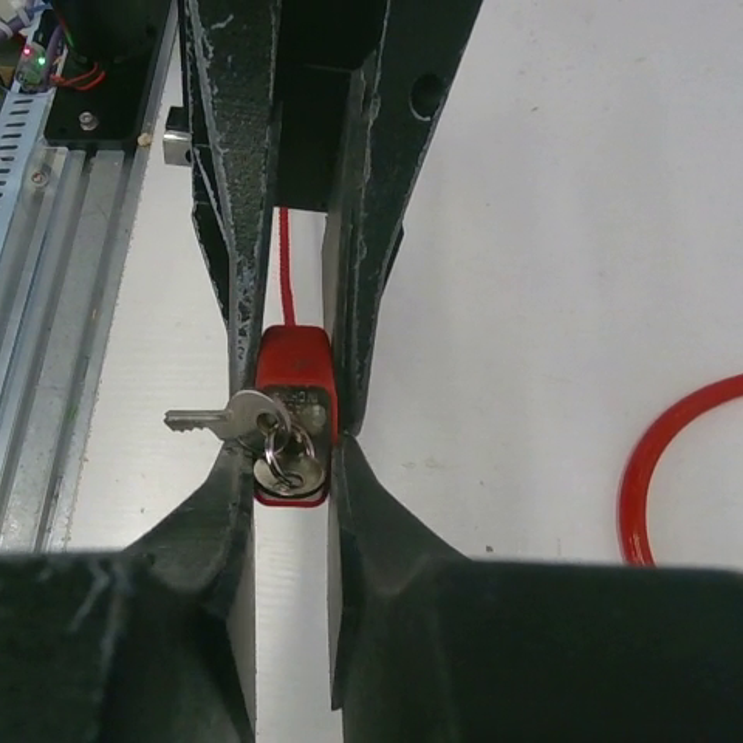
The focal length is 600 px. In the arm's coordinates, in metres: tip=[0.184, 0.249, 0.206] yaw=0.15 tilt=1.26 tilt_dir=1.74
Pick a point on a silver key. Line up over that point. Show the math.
Silver key: pixel (249, 410)
Going straight down, the gripper lands at: (296, 447)
Gap right in the image ~ -0.008 m
Gap up in the image ~ 0.001 m
Image right, in the arm's axes = (cos(yaw), sin(yaw)) = (cos(0.15), sin(0.15)) = (0.989, 0.149)
Image up, in the arm's axes = (-sin(yaw), cos(yaw)) = (-0.149, 0.989)
Move = gap right * image right + gap up * image up = -0.008 * (0.989, 0.149) + 0.001 * (-0.149, 0.989) = (-0.008, 0.000) m
Goal = tip + move = (0.184, 0.249) + (-0.008, 0.000) = (0.176, 0.249) m
Length of the move = sqrt((-0.008)**2 + 0.000**2) = 0.008 m
Lined up before the move (within 0.02 m)? 0.008 < 0.02, so yes
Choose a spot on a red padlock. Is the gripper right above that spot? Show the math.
Red padlock: pixel (294, 372)
Going straight down, the gripper lands at: (296, 447)
Gap right in the image ~ 0.002 m
Gap up in the image ~ 0.011 m
Image right, in the arm's axes = (cos(yaw), sin(yaw)) = (cos(0.15), sin(0.15)) = (0.989, 0.149)
Image up, in the arm's axes = (-sin(yaw), cos(yaw)) = (-0.149, 0.989)
Move = gap right * image right + gap up * image up = 0.002 * (0.989, 0.149) + 0.011 * (-0.149, 0.989) = (0.000, 0.011) m
Goal = tip + move = (0.184, 0.249) + (0.000, 0.011) = (0.184, 0.260) m
Length of the move = sqrt(0.000**2 + 0.011**2) = 0.011 m
Lined up (within 0.02 m)? 0.011 < 0.02, so yes
